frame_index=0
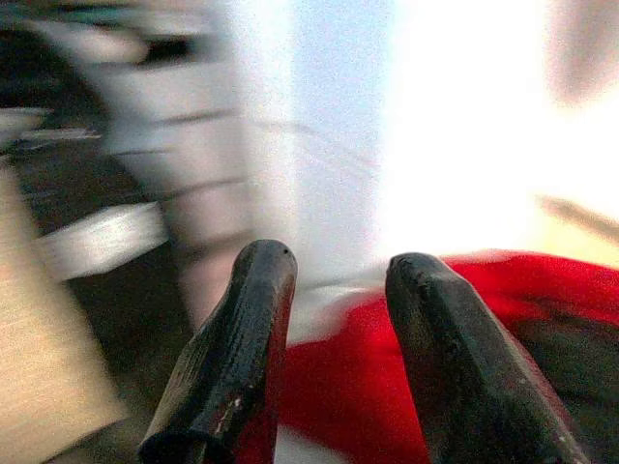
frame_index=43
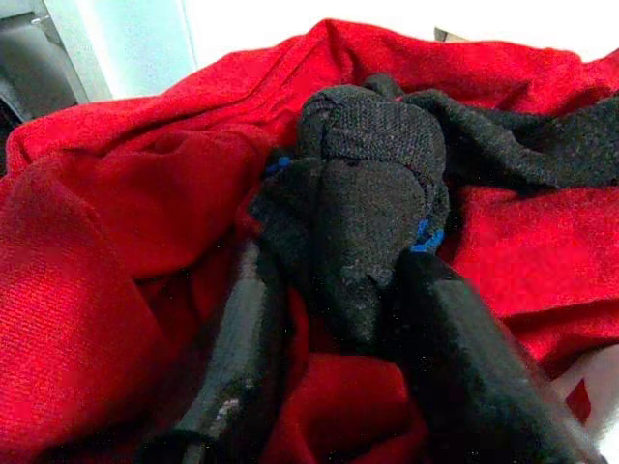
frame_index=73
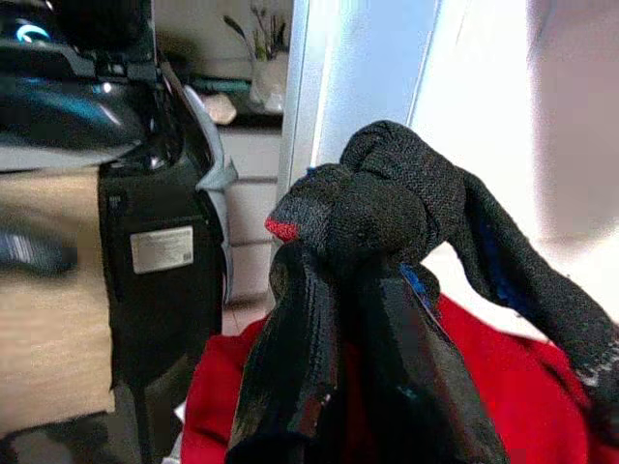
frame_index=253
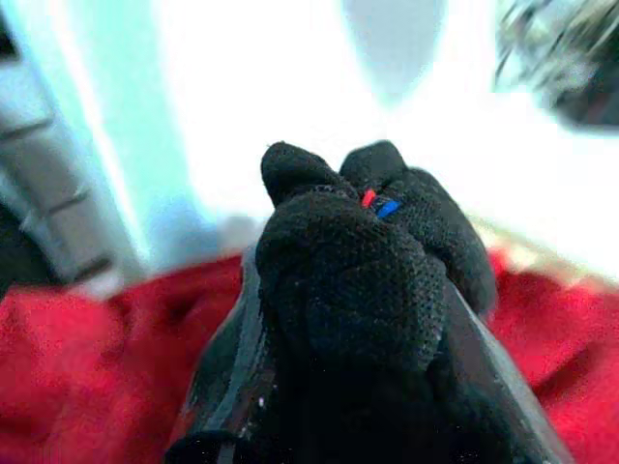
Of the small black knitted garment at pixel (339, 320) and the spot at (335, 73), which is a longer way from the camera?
spot at (335, 73)
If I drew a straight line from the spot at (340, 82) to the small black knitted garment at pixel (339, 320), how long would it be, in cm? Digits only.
23.6
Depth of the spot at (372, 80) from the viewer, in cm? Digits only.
29.0
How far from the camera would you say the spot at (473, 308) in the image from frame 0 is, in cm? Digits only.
6.8
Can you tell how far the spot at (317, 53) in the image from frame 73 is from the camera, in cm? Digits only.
32.9
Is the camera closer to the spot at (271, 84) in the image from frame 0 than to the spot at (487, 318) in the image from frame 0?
Nope.
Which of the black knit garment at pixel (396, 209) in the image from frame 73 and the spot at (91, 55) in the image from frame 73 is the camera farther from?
spot at (91, 55) in the image from frame 73
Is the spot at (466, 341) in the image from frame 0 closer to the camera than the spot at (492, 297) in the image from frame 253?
Yep.
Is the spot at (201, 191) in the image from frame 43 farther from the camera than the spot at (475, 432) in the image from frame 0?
Yep.
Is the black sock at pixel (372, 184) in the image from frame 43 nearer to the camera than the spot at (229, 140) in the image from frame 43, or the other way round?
black sock at pixel (372, 184) in the image from frame 43
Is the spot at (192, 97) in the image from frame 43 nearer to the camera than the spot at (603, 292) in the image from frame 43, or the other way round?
spot at (603, 292) in the image from frame 43
